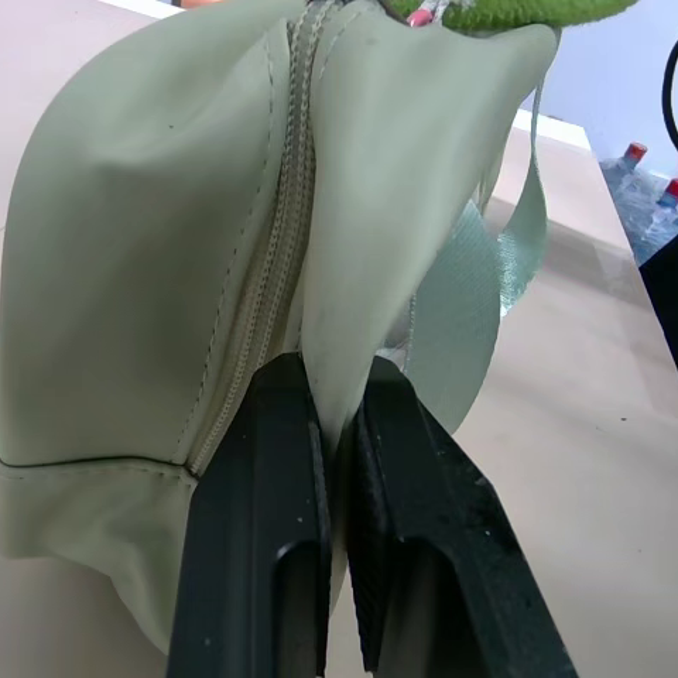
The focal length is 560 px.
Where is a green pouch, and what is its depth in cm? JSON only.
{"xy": [245, 187], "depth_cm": 9.2}
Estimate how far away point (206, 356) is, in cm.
10.5
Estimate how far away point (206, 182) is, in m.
0.091
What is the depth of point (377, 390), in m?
0.075
